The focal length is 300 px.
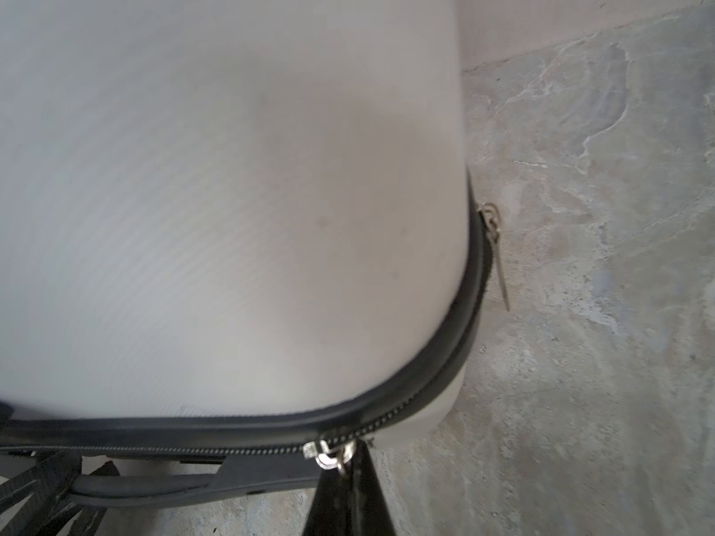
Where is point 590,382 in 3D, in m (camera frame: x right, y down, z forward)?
(0.121, 0.057, 0.161)

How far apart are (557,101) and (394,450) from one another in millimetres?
330

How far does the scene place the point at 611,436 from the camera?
14.5 centimetres

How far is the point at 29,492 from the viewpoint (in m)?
0.125

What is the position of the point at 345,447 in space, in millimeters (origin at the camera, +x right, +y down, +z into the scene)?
(-3, 45, 77)

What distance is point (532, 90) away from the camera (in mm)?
333

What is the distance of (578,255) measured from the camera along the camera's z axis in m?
0.207

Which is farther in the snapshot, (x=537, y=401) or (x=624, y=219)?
(x=624, y=219)

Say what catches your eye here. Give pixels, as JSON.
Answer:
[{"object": "handle", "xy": [149, 487]}]

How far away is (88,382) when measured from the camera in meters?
0.057

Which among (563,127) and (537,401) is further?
(563,127)

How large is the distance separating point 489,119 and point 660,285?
0.698 feet

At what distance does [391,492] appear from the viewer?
0.154 metres

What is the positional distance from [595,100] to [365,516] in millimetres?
365

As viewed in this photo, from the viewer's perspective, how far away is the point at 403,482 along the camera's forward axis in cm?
15.6

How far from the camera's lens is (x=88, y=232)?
4.2cm

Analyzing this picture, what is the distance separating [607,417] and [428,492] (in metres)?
0.094

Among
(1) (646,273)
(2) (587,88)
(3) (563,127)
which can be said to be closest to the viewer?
(1) (646,273)
